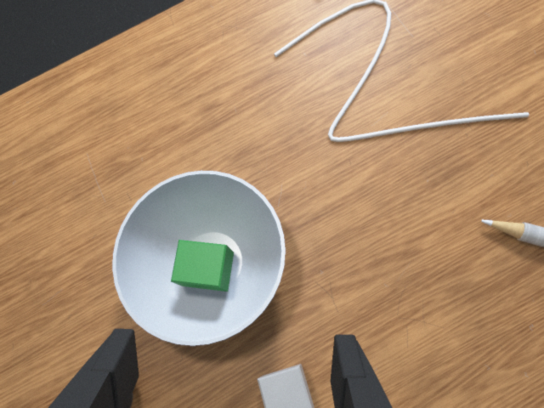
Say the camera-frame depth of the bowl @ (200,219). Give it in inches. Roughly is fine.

17 inches

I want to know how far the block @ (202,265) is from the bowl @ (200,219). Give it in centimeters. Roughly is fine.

6 centimeters

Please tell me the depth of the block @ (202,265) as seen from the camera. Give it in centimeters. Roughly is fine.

38 centimeters

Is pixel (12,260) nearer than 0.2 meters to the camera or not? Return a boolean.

false

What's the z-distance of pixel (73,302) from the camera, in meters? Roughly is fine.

0.42 meters

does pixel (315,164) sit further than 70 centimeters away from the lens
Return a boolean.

false

